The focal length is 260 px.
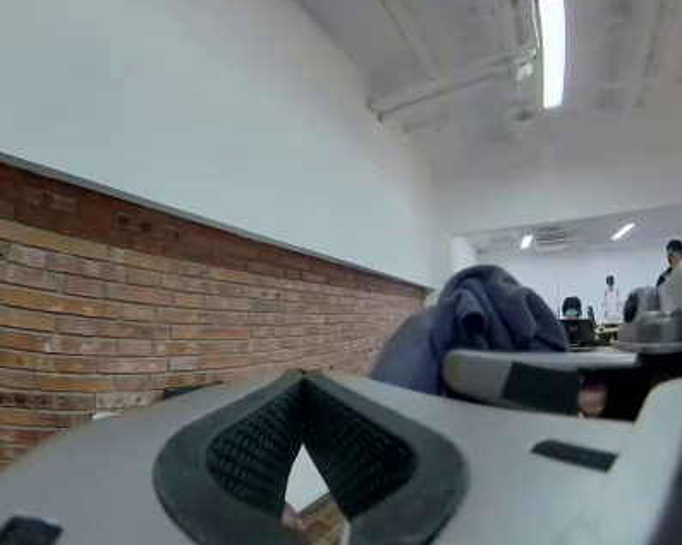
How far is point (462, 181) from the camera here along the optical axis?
3288 millimetres

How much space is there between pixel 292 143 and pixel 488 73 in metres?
1.667

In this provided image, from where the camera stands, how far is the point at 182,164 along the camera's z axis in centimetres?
70.2

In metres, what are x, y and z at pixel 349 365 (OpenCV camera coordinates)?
(0.066, 0.639, 1.765)

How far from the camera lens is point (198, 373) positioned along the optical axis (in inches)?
34.43

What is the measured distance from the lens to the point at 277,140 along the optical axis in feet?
3.518

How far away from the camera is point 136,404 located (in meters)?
0.672

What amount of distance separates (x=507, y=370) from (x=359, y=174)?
1.762 m

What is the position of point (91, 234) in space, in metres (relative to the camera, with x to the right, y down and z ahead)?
(-0.756, -0.098, 0.575)

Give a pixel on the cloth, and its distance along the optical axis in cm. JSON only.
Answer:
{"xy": [473, 318], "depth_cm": 15.3}

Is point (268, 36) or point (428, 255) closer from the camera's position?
point (268, 36)

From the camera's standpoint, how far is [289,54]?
1162 mm

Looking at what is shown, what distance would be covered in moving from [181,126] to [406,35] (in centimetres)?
199.3

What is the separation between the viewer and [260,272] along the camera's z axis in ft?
3.778

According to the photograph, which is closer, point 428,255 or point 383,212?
point 383,212

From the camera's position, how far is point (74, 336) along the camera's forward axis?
528mm

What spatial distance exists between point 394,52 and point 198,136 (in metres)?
1.987

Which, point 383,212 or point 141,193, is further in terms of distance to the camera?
point 383,212
